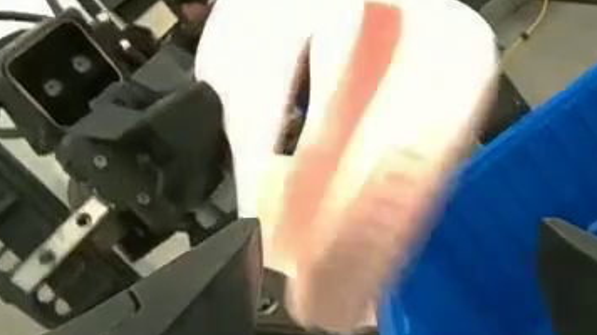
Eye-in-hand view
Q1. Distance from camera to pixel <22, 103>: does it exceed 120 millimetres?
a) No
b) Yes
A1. b

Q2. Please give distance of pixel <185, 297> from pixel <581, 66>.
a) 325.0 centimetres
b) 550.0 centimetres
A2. a

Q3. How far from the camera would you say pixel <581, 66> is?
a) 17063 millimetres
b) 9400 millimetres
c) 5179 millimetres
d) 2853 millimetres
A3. d

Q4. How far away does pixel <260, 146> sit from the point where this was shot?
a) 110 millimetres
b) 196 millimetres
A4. b

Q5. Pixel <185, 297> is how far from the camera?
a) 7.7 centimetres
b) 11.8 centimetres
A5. a

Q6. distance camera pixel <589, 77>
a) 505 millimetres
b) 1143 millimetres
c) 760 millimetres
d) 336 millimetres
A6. a

